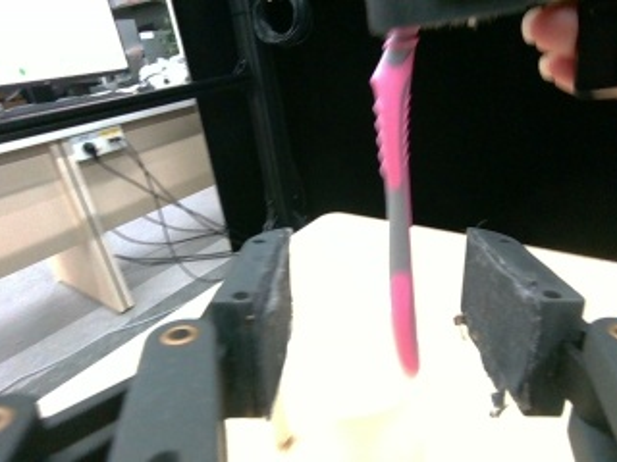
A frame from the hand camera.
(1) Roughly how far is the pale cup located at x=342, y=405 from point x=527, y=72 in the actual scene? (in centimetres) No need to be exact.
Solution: 87 cm.
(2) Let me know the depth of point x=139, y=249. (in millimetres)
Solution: 2026 mm.
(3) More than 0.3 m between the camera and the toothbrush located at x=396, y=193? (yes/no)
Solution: No.
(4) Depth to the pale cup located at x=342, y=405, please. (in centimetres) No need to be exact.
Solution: 19 cm.
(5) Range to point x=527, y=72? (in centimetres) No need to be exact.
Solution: 82 cm.
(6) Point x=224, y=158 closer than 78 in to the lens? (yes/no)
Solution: Yes.
